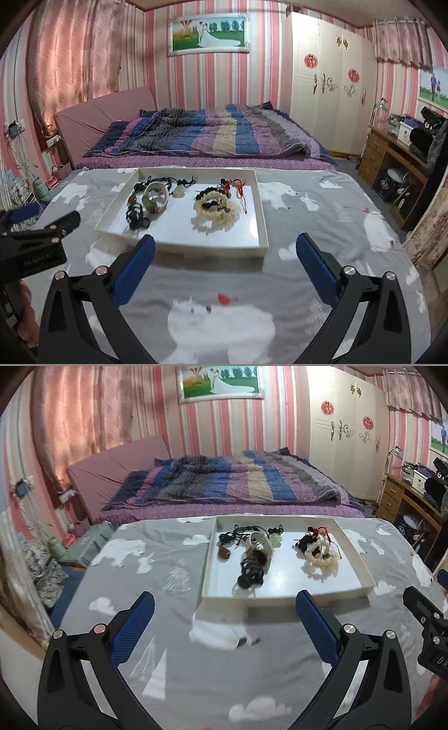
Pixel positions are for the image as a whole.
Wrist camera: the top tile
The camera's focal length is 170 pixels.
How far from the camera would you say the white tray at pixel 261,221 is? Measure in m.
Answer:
0.313 meters
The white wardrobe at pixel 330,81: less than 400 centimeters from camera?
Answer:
yes
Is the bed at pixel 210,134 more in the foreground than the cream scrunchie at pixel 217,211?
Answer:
no
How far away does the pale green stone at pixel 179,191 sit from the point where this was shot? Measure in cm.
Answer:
40.7 centimeters
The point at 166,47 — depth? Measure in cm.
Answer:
209.8 centimeters
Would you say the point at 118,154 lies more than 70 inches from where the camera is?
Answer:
no
